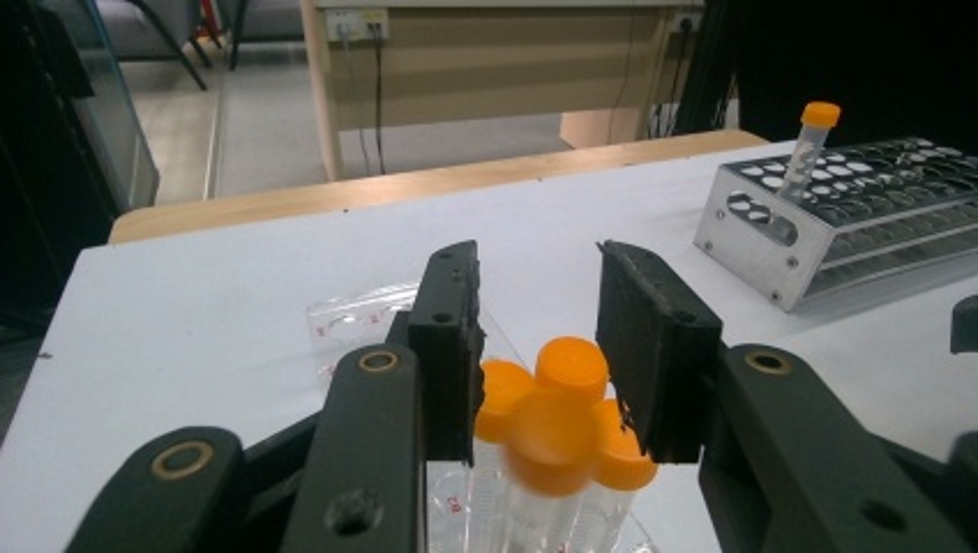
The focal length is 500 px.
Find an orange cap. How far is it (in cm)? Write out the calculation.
Pixel: (508, 383)
Edges: (500, 440), (510, 363)
Apparent size = sqrt((510 - 500)^2 + (440 - 363)^2) = 78 px
Physical size: about 2.1 cm
Depth = focal length * physical size / apparent size = 500 * 2.1 / 78 = 13.5 cm
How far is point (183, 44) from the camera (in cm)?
298.1
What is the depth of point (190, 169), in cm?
207.4
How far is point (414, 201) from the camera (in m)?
0.472
